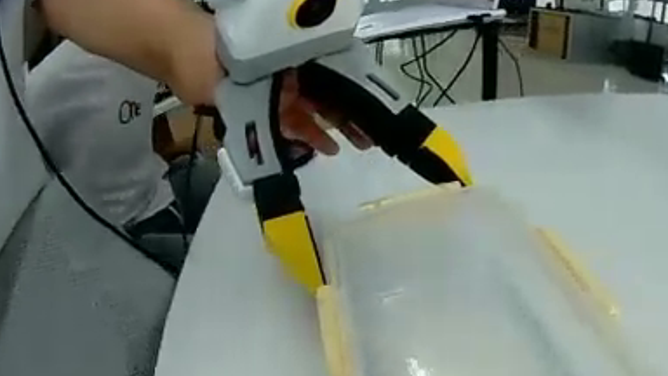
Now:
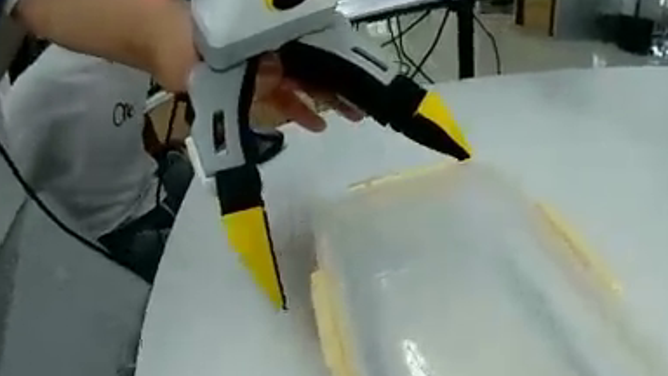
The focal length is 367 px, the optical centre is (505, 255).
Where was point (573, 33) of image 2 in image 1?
[585, 58]
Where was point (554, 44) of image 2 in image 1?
[567, 68]
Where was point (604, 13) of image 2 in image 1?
[616, 38]
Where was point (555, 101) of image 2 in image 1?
[571, 126]
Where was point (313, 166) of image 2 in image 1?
[335, 178]
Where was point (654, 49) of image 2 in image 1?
[665, 76]
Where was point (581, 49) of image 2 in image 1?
[594, 74]
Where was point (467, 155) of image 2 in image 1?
moved
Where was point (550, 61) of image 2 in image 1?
[562, 86]
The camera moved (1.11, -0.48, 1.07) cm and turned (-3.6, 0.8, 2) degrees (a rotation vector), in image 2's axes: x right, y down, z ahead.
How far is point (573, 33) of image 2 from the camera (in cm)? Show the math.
Match in image 1: (585, 58)
Lens distortion: too large to triangulate
Depth ≈ 399.7 cm
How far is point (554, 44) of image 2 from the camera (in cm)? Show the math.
Match in image 1: (567, 68)
Lens distortion: too large to triangulate
Depth ≈ 376.4 cm
